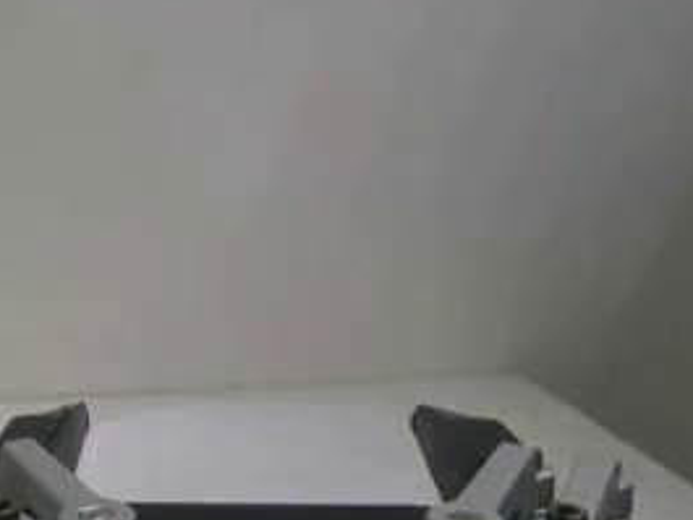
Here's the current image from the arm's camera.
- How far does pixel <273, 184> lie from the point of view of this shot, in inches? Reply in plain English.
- The distance between the lens and pixel <273, 184> is 28.9 in.
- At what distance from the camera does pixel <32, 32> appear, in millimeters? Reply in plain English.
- The range from the camera to pixel <32, 32> is 674 mm.
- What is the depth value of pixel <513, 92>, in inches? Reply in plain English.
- The range from the camera to pixel <513, 92> is 30.2 in.
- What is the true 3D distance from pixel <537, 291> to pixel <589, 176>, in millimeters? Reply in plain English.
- The distance from pixel <537, 291> to pixel <589, 176> is 111 mm.
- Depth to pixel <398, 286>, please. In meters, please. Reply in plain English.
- The z-distance from the camera to pixel <398, 286> is 0.772 m.
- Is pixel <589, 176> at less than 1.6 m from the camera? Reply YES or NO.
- YES
